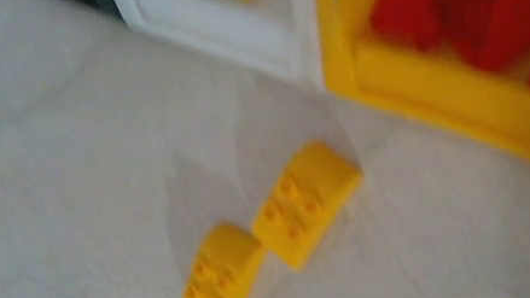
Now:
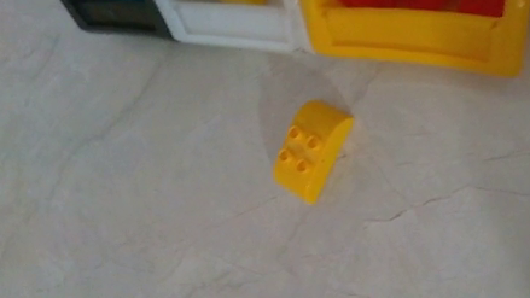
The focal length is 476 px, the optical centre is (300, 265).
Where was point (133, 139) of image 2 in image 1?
[62, 133]
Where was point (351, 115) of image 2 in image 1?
[361, 169]
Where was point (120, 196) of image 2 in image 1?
[43, 202]
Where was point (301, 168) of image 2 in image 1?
[292, 232]
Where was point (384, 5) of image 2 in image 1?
[431, 43]
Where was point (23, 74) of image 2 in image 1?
out of view
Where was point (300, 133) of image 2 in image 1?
[294, 188]
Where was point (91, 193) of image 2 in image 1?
[3, 190]
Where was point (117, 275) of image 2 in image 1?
out of view
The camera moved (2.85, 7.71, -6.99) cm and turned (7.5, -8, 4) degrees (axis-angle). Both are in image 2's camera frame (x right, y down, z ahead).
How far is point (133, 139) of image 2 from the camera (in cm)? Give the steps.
Match in image 1: (62, 133)
Lens distortion: small
With the camera's turn undone = (62, 133) rotated by (-7.5, 8, -4) degrees = (139, 217)
Disparity in y = 217 - 139 = 78 px
Pixels from centre = 217 - 265 = -48 px
Depth = (focal length · move down - pixels from centre · move ahead) / disparity = (476 · 7.71 - (-48) · (-6.99)) / 78 = (3669.96 - 335.52) / 78 = 3334.44 / 78 = 42.7 cm
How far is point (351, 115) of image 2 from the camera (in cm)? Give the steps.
Match in image 1: (361, 169)
Lens distortion: small
With the camera's turn undone = (361, 169) rotated by (-7.5, 8, -4) degrees = (424, 225)
Disparity in y = 225 - 115 = 110 px
Pixels from centre = 225 - 265 = -40 px
Depth = (focal length · move down - pixels from centre · move ahead) / disparity = (476 · 7.71 - (-40) · (-6.99)) / 110 = (3669.96 - 279.6) / 110 = 3390.36 / 110 = 30.8 cm
